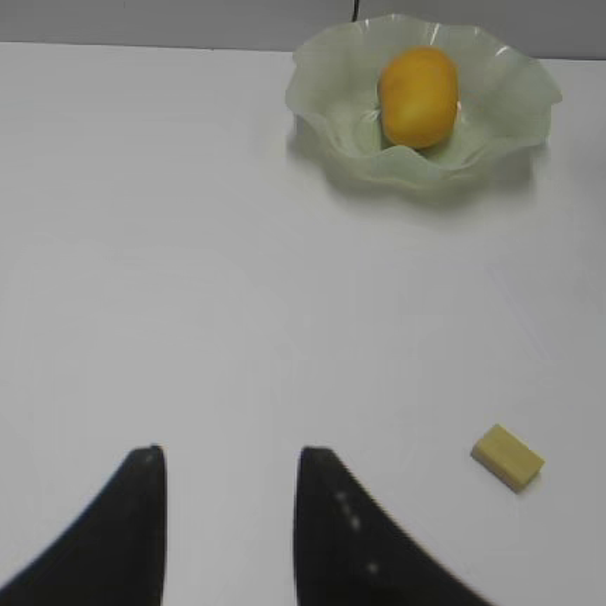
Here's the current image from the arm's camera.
Question: How far must the arm move sideways so the gripper is aligned with the eraser?
Answer: Right: 15.3cm.

Question: How far forward must the end effector still travel before its fingertips draw level with the eraser?
Answer: 23.3cm.

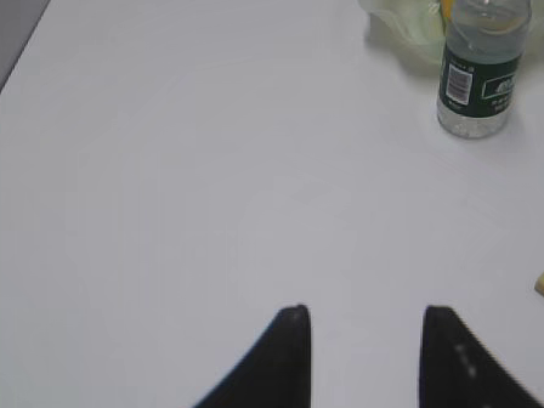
Question: How far must the arm move sideways so the gripper is aligned with the bottle?
Answer: Right: 9.0cm.

Question: How far forward must the end effector still travel before its fingertips draw level with the bottle?
Answer: 33.1cm.

